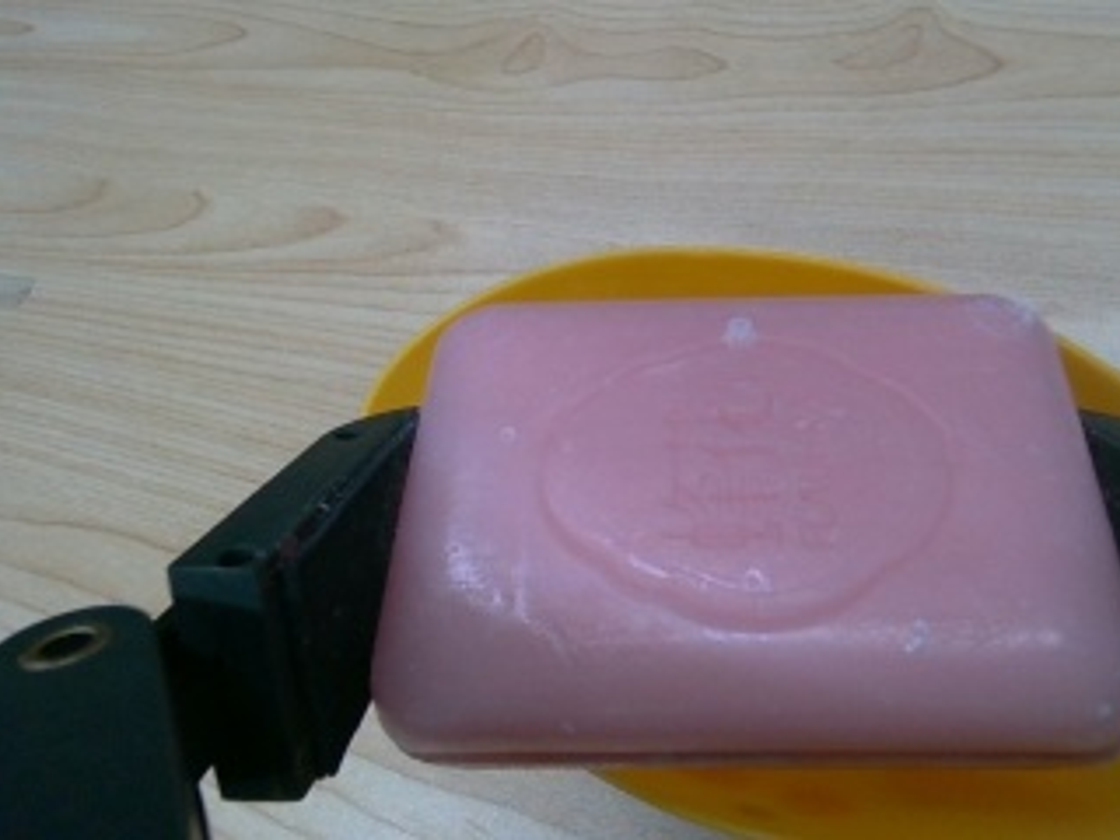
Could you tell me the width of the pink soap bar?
~47 mm
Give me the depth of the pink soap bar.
~73 mm
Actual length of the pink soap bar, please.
~73 mm
